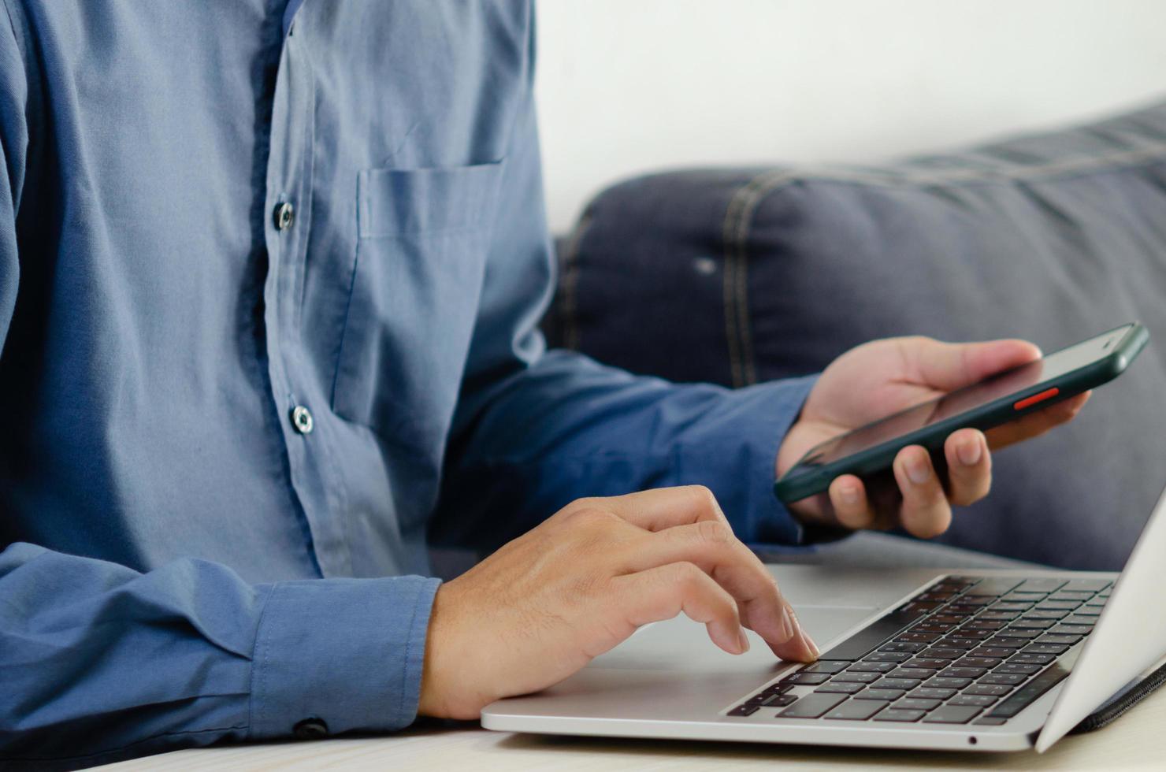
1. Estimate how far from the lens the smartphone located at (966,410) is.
approx. 0.785 m
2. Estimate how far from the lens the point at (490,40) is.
approx. 0.947 m
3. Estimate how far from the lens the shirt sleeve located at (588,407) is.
approx. 0.967 m
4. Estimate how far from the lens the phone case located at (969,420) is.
approx. 0.773 m
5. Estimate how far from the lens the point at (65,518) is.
approx. 0.714 m
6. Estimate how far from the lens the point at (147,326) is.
approx. 0.729 m
